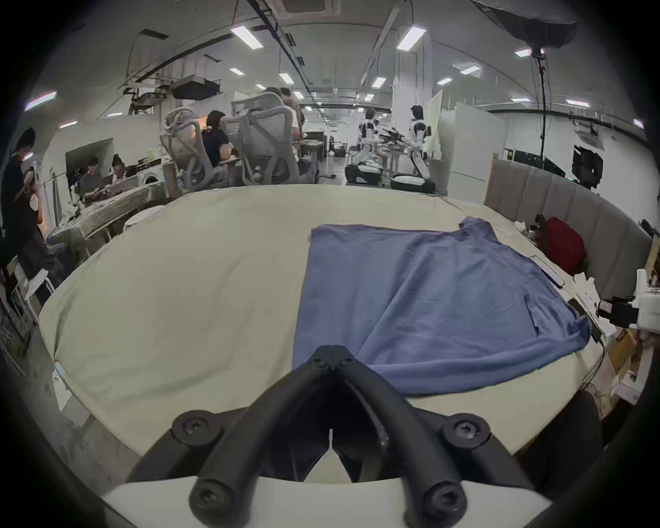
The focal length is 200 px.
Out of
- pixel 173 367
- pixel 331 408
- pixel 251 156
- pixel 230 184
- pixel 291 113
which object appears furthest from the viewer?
pixel 230 184

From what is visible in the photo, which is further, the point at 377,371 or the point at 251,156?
the point at 251,156

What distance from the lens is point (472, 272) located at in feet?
1.146

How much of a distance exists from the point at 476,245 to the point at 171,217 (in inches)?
43.23

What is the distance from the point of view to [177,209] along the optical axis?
724 mm

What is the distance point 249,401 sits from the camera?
0.506 ft

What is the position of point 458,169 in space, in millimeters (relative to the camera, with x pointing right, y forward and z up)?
(2061, 2482, 1527)

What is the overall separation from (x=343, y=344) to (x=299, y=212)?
1.578ft

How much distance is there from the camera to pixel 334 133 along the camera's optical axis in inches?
233.01

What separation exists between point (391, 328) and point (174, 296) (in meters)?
0.352

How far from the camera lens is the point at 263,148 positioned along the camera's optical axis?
1.054 metres

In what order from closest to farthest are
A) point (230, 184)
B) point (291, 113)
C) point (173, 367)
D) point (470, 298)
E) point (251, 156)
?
point (173, 367)
point (470, 298)
point (291, 113)
point (251, 156)
point (230, 184)

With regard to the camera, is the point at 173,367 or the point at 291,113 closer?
the point at 173,367

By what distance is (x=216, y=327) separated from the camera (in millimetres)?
227

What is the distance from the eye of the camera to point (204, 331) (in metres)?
0.219

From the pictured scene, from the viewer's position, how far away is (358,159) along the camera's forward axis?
3.470 meters

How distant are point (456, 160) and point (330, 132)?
16.531 feet

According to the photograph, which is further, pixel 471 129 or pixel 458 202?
pixel 471 129

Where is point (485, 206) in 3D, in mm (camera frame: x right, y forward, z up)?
(1010, 985, 384)

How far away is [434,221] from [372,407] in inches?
26.90

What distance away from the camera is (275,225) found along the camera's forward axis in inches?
20.37

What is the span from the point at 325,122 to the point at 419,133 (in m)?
5.103

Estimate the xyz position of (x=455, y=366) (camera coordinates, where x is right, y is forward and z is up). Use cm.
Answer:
(14.6, 17.8, -11.9)
